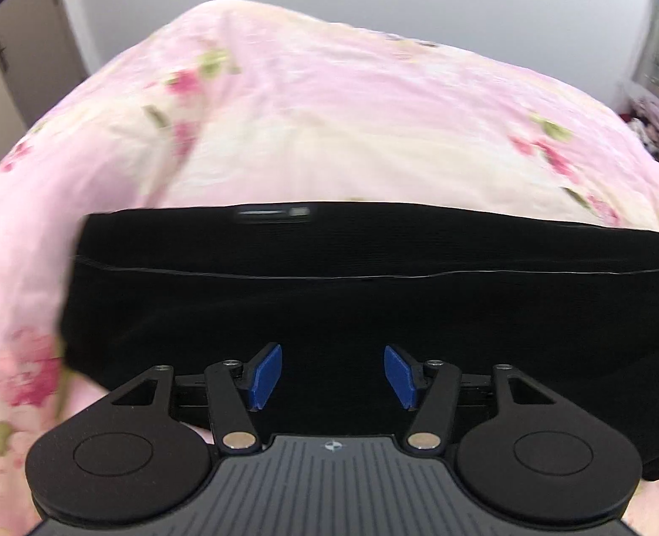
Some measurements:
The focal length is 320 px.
The surface at (198, 293) — depth? 24.0 cm or so.
Which has the lower depth value, the surface at (203, 217) or the surface at (536, 161)? Going with the surface at (203, 217).
Length of the straight line joining the surface at (239, 426) and the surface at (203, 217)? Around 23.2 cm.
Work out how far the surface at (165, 39) is from the camera's viewpoint. Its depth is about 41.0 cm.
How far away does the surface at (239, 426) sit from the point where this was shot? Close to 6.6 cm.
Estimate the true distance between the surface at (147, 328) and the surface at (165, 39). About 53.6 cm apart.
